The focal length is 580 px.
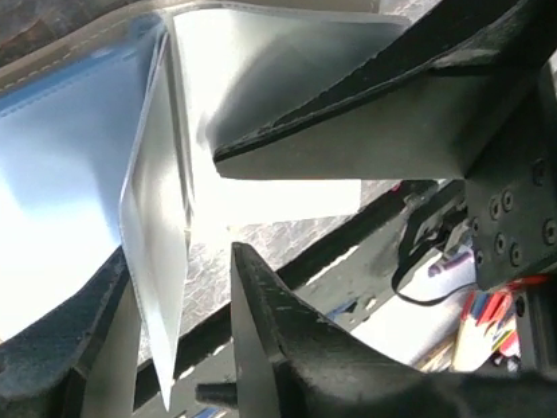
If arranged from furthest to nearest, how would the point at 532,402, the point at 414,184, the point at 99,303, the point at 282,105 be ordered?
the point at 414,184 → the point at 282,105 → the point at 99,303 → the point at 532,402

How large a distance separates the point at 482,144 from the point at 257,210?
0.085 meters

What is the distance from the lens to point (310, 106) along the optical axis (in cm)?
16.0

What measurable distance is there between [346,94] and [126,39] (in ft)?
0.194

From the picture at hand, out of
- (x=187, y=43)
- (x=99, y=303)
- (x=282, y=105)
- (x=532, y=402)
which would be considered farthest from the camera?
(x=282, y=105)

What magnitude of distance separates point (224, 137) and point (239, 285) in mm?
82

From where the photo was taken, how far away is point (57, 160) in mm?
150

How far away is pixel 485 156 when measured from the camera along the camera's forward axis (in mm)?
180

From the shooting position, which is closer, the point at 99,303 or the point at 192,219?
the point at 99,303

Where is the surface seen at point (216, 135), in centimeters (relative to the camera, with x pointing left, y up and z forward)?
(2.0, 2.4, 18.8)

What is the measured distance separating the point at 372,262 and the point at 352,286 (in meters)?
0.020

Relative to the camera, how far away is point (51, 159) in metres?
0.148

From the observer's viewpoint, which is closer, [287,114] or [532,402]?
[532,402]

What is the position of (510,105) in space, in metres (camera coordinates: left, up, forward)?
(-0.059, 0.027, 0.158)

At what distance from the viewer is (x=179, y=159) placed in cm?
18.1

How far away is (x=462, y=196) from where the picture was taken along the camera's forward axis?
0.413 meters

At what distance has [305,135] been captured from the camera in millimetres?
165

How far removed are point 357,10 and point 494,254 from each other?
0.321 feet

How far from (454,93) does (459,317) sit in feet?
2.024

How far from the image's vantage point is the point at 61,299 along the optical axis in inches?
7.29

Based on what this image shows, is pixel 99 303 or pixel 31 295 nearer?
pixel 99 303

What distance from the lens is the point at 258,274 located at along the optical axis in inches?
4.70

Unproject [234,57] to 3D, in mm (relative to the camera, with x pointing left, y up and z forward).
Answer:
(14, 46, 176)
